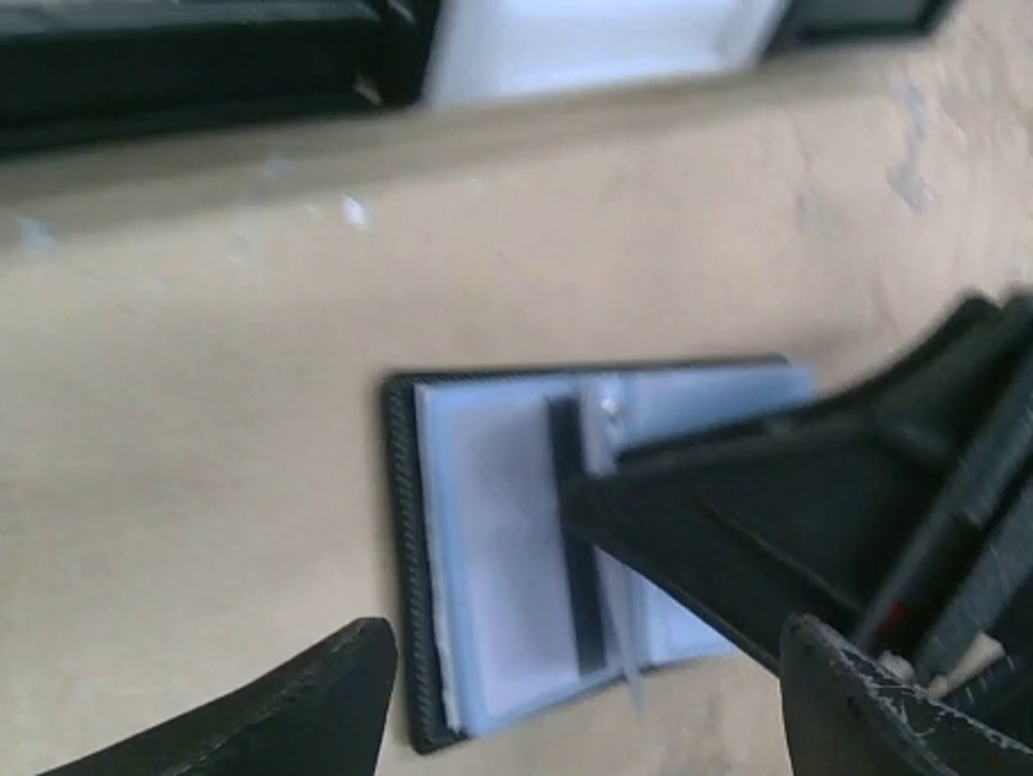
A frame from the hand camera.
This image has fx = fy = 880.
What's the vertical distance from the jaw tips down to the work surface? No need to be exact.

10 centimeters

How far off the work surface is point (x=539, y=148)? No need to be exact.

0 centimeters

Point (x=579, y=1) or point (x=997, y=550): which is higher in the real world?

Point (x=997, y=550)

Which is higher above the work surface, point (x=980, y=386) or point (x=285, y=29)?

Point (x=980, y=386)

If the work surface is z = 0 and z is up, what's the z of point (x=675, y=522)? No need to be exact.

6 centimeters

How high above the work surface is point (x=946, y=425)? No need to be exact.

12 centimeters

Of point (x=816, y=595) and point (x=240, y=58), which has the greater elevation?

Point (x=816, y=595)

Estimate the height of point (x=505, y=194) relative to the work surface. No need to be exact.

0 centimeters

